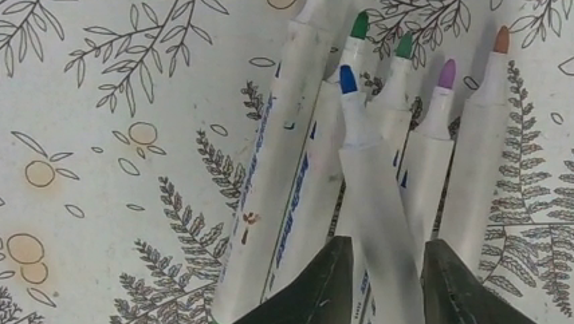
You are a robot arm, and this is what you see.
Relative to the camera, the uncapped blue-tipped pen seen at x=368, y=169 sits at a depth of 0.135 m.
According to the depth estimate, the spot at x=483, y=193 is 0.152 m from the camera.
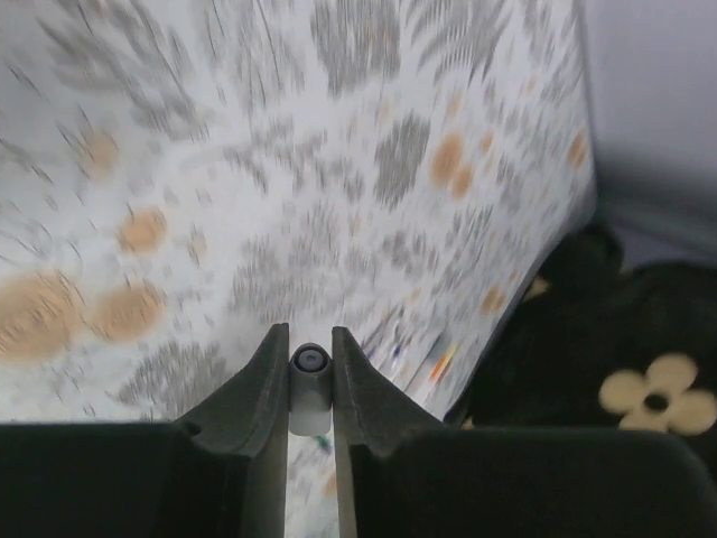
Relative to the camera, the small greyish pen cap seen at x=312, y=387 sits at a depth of 0.129 m.
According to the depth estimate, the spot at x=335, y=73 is 0.241 m from the camera.
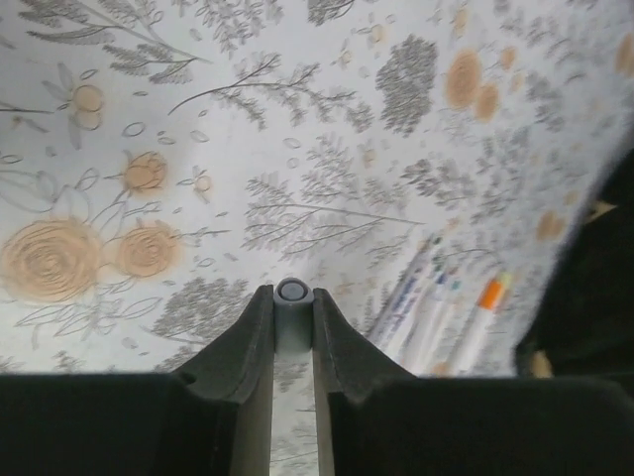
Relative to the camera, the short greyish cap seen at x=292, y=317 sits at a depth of 0.130 m.
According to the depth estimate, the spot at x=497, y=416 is 0.033 m from the camera.
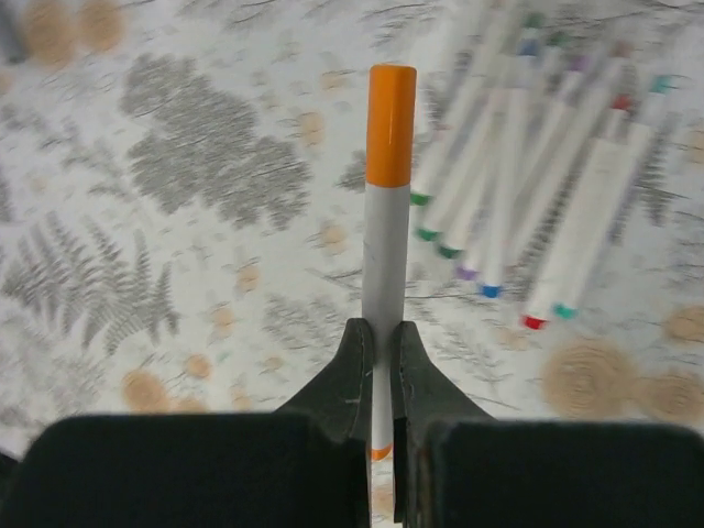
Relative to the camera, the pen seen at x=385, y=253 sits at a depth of 0.132 m.
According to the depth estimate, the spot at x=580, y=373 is 0.233 m from the camera.
